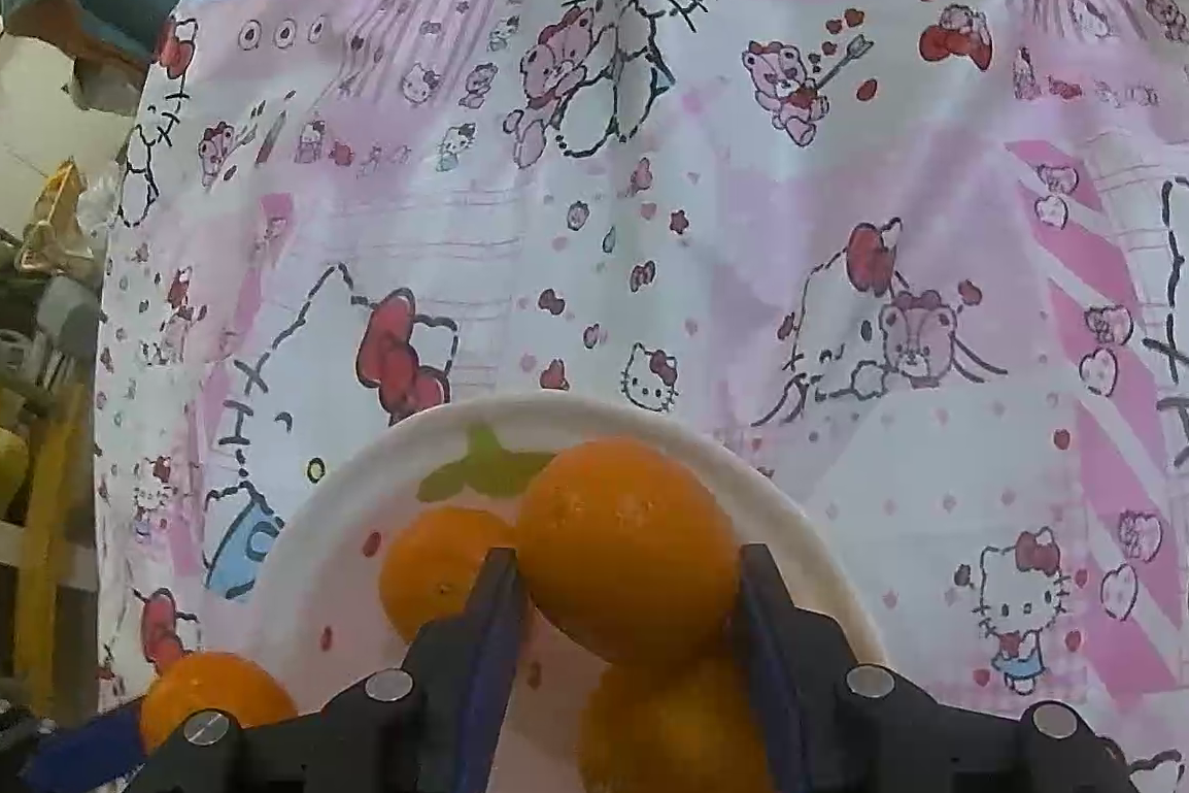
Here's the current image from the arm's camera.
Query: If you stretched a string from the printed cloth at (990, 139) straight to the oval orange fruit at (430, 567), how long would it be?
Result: 210 millimetres
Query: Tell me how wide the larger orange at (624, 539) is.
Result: 41 millimetres
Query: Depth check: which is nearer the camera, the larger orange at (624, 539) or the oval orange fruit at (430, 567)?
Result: the larger orange
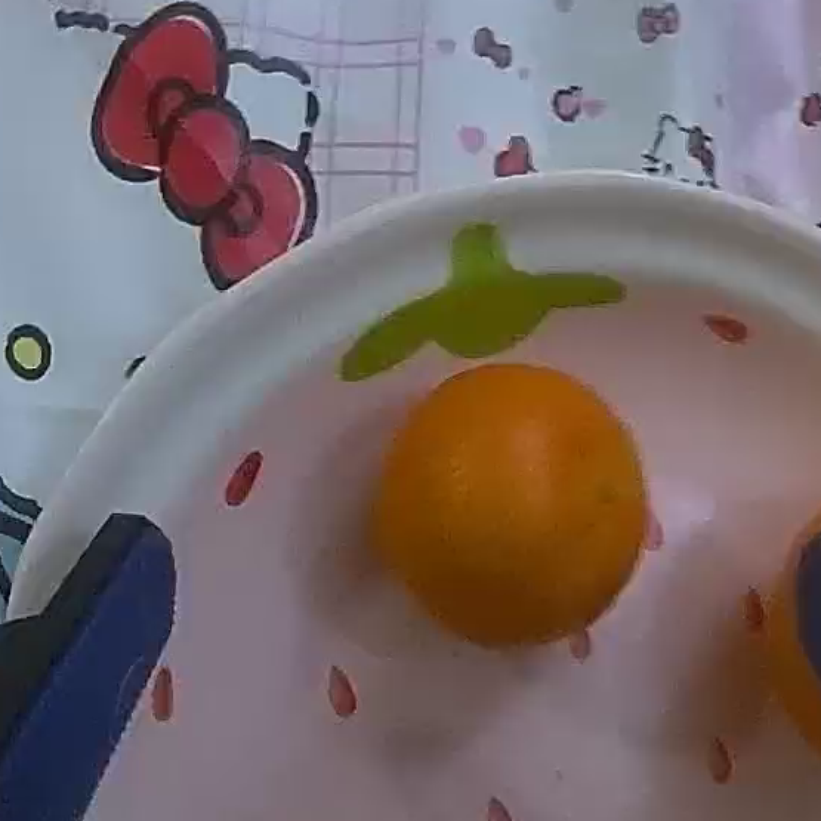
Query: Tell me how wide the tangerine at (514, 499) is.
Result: 42 millimetres
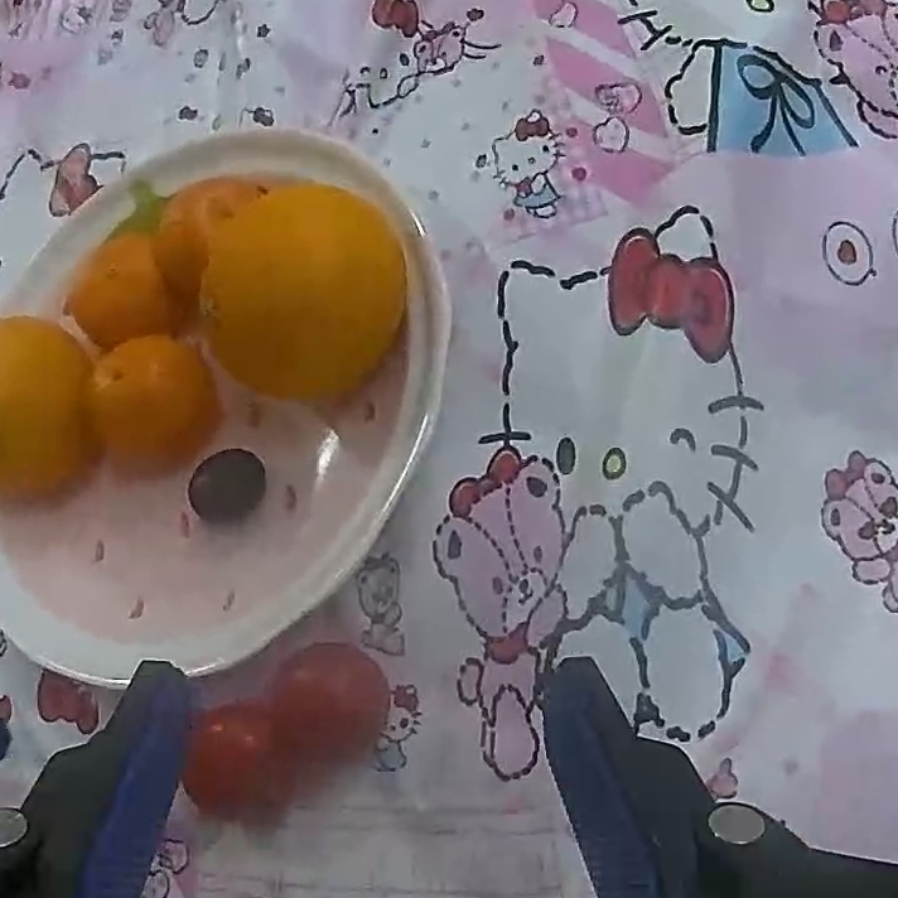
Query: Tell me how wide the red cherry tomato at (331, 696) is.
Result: 32 millimetres
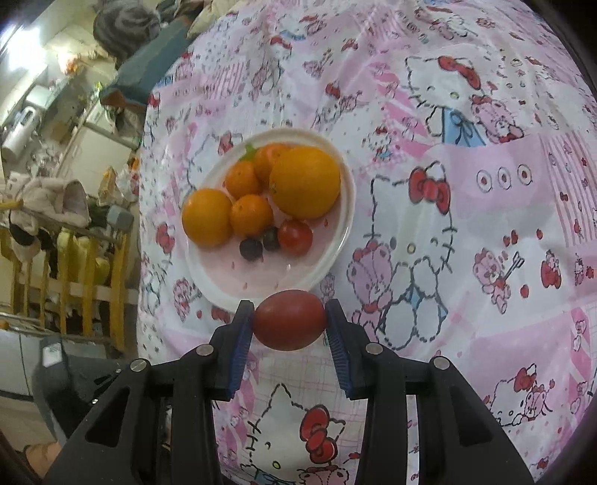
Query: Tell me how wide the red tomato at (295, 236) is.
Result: 31 millimetres
